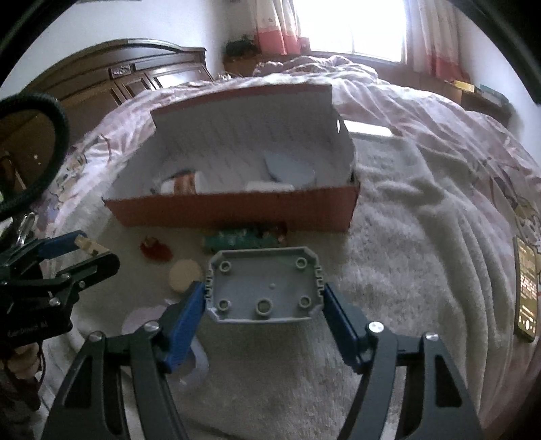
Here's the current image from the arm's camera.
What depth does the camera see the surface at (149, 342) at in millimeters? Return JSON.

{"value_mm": 61}

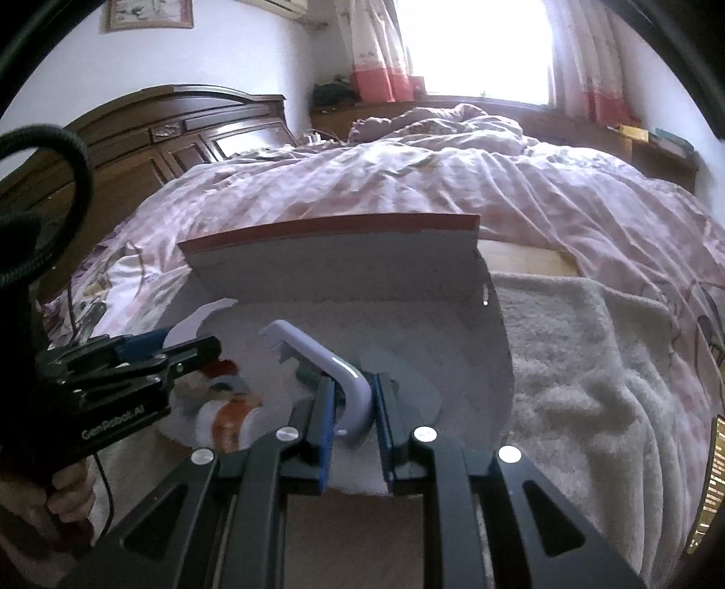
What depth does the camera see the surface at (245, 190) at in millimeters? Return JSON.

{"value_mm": 600}

